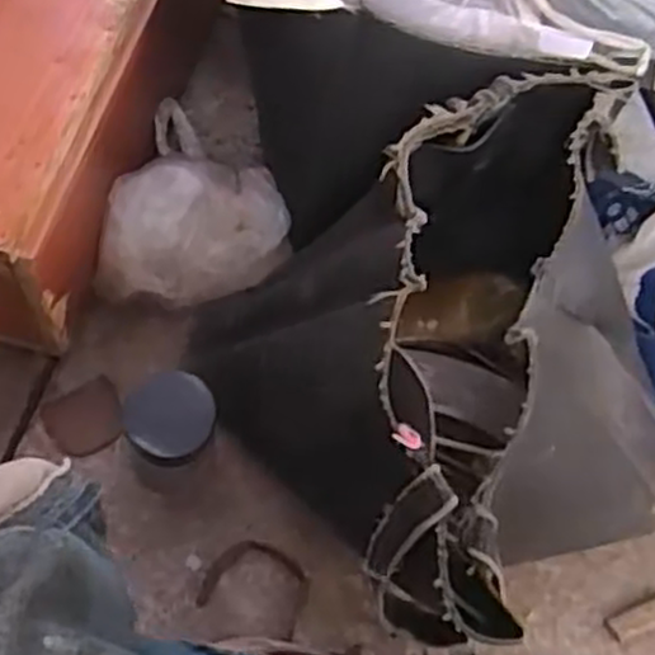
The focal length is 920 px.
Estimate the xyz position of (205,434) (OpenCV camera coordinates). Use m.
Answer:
(-0.082, 0.070, 0.615)

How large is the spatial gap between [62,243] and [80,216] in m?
0.037

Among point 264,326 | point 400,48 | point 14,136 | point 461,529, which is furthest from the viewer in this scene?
point 400,48

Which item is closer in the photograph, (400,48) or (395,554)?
(395,554)

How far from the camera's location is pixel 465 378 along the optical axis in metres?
0.660

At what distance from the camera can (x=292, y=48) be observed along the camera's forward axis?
892 mm

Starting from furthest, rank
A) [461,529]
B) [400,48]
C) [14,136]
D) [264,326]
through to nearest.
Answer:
[400,48] > [264,326] > [14,136] > [461,529]

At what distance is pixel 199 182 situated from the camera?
70.3 cm

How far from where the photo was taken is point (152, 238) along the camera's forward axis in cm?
66.7

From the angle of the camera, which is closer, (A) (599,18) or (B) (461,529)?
(B) (461,529)

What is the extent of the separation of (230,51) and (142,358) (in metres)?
0.342

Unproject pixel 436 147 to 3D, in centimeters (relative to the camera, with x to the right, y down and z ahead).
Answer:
(6.4, -10.8, 55.4)

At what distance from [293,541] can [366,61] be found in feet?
1.498

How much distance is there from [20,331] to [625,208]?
44.4cm

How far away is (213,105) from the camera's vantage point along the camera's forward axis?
847 millimetres

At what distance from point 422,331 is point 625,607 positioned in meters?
0.236

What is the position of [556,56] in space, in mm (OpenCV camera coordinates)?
(145, -175, 595)

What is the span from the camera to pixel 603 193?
66.3cm

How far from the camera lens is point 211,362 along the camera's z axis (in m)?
0.677

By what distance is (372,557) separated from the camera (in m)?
0.517

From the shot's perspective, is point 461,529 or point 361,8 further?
point 361,8

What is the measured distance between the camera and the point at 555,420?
52.1 cm

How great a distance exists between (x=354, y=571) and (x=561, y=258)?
0.282m
